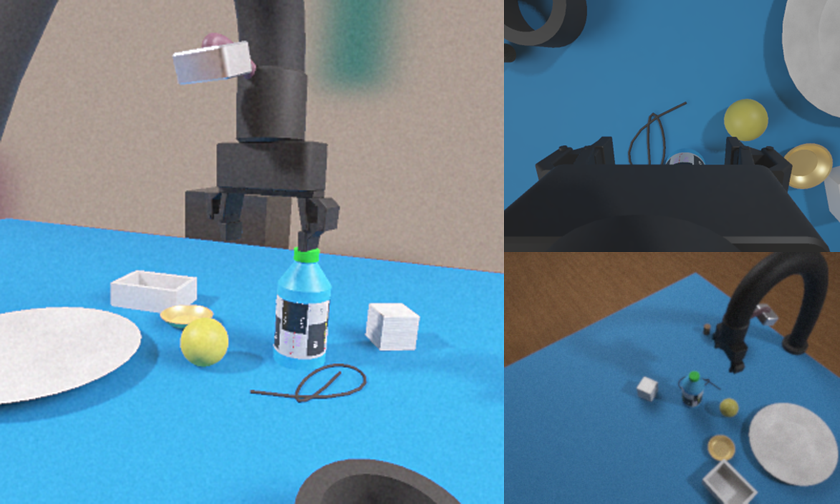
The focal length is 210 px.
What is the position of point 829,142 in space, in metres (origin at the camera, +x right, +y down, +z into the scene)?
(0.240, 0.025, 0.302)

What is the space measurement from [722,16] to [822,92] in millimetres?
168

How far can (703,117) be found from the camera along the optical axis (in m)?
0.309

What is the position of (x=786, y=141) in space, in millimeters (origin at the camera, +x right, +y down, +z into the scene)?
(176, 24, 308)

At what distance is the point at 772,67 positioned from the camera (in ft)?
0.916

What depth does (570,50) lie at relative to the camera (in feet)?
0.981

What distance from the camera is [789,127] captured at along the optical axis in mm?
302

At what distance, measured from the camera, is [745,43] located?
0.897 feet

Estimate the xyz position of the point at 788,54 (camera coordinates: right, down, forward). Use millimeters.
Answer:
(148, -90, 254)

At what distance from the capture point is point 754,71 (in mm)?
283

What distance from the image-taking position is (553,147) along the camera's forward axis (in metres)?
0.348

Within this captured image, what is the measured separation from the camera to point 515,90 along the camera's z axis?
1.064 ft

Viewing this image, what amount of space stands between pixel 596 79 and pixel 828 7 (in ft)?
1.042

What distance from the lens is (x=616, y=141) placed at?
0.335m
